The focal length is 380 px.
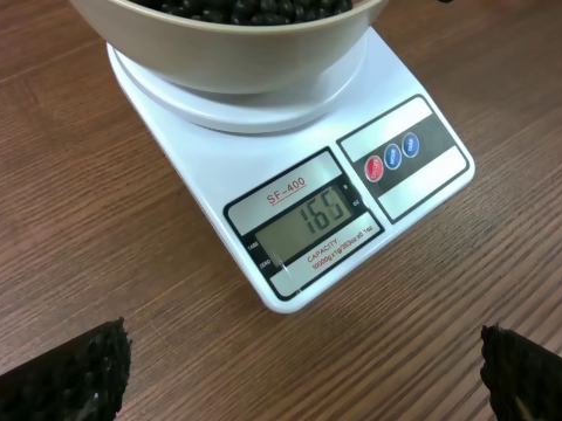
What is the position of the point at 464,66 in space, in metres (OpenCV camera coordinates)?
(0.136, -0.107, 0.269)

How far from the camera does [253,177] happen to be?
0.197 metres

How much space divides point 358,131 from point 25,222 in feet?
0.591

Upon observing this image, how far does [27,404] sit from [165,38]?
0.110 m

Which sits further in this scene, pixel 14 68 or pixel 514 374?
pixel 14 68

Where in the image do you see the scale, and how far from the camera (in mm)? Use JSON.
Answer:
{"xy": [208, 164], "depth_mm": 196}

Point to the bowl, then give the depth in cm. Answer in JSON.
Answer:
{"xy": [232, 59], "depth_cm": 13.9}

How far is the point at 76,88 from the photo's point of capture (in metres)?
0.229

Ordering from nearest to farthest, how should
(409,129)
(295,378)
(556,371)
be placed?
1. (556,371)
2. (295,378)
3. (409,129)

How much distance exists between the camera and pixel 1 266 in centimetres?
19.4

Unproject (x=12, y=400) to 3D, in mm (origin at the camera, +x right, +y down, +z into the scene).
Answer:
(-43, 31, 65)

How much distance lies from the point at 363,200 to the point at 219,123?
85 millimetres

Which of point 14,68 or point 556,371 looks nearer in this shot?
point 556,371

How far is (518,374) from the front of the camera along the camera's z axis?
79mm

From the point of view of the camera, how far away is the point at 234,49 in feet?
0.436

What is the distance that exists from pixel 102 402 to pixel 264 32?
113 mm

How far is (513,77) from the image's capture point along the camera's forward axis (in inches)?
10.72

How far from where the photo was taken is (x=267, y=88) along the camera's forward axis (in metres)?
0.168

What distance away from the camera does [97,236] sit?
0.203 metres
